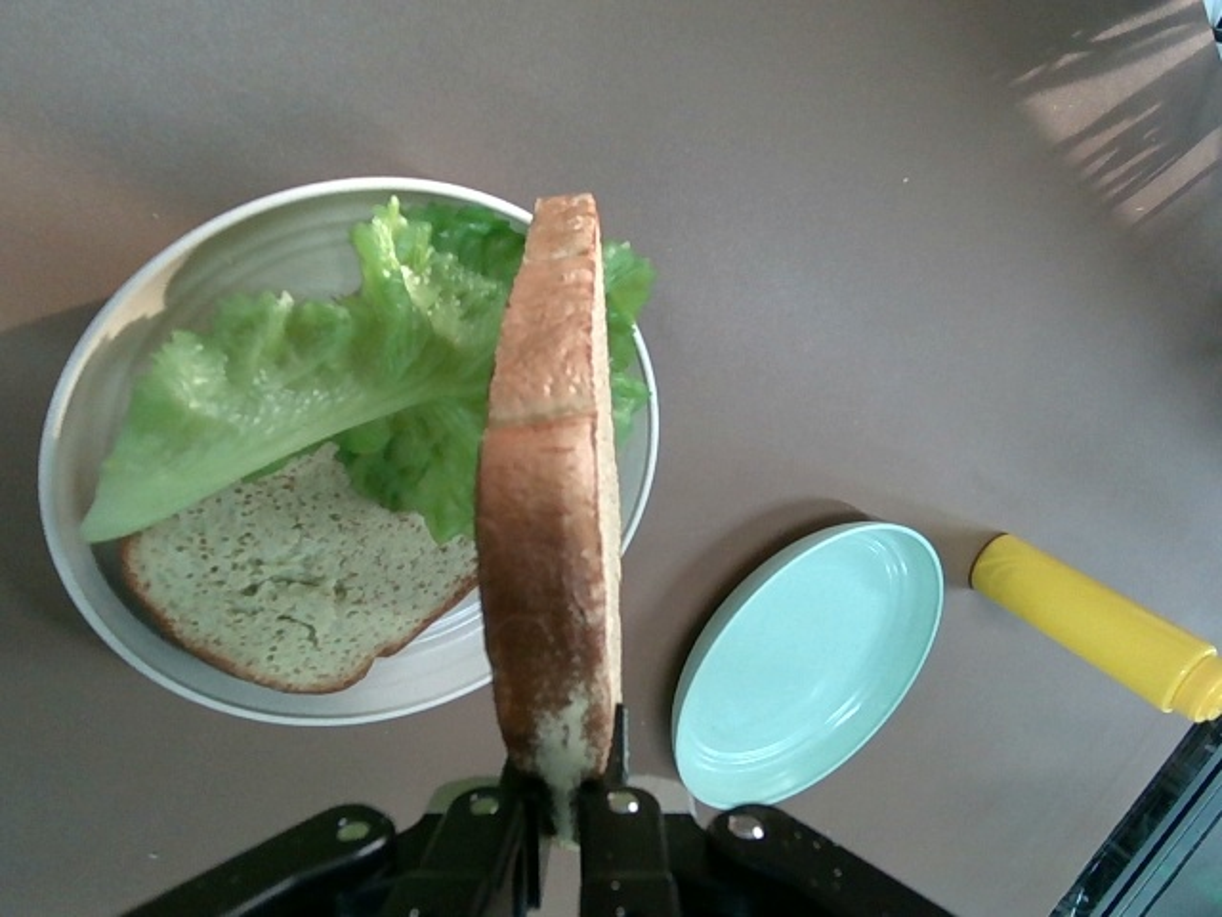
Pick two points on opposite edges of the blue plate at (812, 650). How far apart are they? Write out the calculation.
True span ≈ 20.1 cm
Opposite edges: (684, 781), (925, 541)
Apparent span = √((925 - 684)² + (781 - 541)²) = 340 px
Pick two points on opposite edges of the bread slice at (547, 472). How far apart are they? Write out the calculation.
True span ≈ 10.9 cm
Opposite edges: (547, 199), (547, 782)
Apparent span = 782 - 199 = 583 px
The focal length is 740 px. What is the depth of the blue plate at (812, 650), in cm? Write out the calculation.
Distance = focal length · true span / apparent span = 740 · 20.1 / 340 = 43.7 cm
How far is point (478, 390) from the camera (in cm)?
22.2
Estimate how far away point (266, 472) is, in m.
0.227
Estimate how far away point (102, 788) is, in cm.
27.4
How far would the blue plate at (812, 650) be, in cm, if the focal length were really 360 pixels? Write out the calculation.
Distance = focal length · true span / apparent span = 360 · 20.1 / 340 = 21.3 cm
